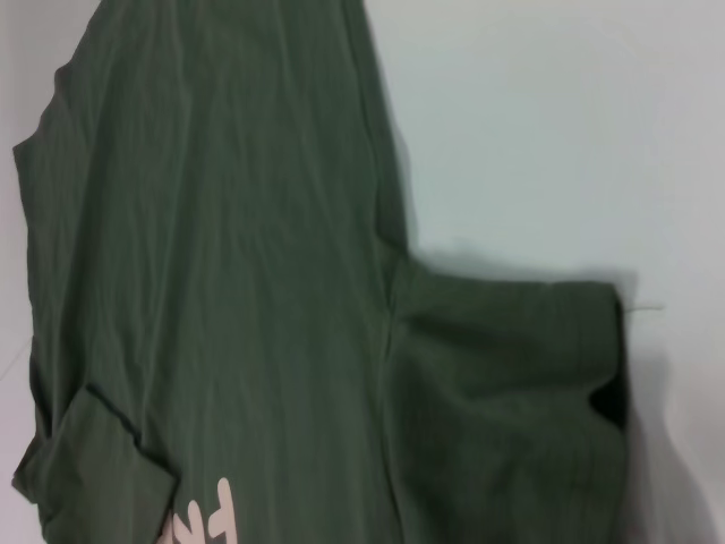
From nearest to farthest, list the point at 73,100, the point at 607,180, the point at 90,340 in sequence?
the point at 607,180, the point at 90,340, the point at 73,100

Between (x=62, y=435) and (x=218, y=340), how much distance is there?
21.6cm

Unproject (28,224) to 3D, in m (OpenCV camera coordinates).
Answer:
(-0.353, -0.051, 0.716)

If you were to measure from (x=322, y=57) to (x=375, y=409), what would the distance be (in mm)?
186

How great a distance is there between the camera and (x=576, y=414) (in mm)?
219

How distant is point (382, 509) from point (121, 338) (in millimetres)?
298

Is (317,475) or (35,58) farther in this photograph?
(35,58)

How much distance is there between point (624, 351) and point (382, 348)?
109 mm

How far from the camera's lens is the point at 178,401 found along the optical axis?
1.424ft

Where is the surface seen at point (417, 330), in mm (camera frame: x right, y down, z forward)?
(19, 22, 269)

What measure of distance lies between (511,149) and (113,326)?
373 mm

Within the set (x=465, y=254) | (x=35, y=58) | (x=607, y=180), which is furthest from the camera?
(x=35, y=58)

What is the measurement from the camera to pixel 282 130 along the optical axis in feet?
1.25

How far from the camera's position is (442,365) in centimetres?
25.5

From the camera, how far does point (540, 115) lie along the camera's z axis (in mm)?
252

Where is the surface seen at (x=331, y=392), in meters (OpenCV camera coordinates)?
(-0.018, 0.056, 0.322)

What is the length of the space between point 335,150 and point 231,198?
10.0 cm

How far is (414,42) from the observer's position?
31.0 cm

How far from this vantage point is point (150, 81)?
20.73 inches

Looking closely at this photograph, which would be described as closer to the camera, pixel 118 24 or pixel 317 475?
pixel 317 475

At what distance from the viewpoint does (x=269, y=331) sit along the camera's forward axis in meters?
0.37

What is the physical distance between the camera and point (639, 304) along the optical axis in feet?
0.71

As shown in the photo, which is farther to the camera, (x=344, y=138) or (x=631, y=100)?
(x=344, y=138)
